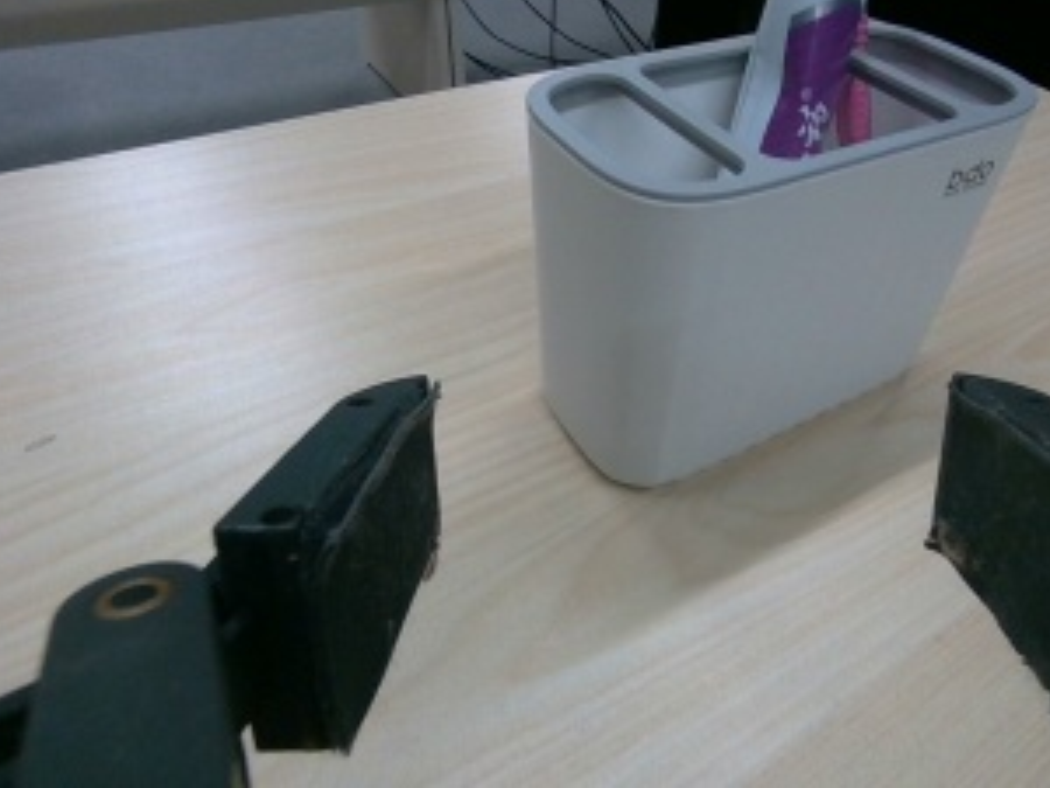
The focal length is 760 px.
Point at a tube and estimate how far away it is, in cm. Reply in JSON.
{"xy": [806, 54], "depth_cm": 22.4}
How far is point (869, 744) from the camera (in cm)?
19.5
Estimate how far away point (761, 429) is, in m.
0.255
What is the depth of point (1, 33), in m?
1.243
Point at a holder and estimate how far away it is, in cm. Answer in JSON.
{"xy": [764, 278], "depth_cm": 19.9}
